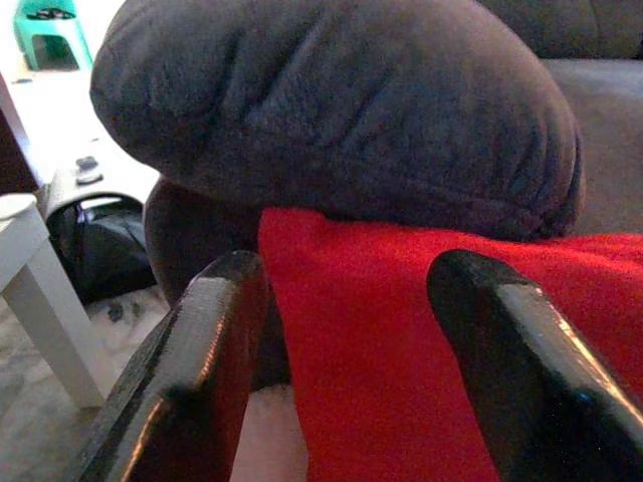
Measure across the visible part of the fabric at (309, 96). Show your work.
Physical span ≈ 21.1 cm
Edge pixels: (94, 69), (575, 130)
Span in pixels = √((575 - 94)² + (130 - 69)²) = 485 px
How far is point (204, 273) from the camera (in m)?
0.085
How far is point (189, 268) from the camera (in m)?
0.245
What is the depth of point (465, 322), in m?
0.087
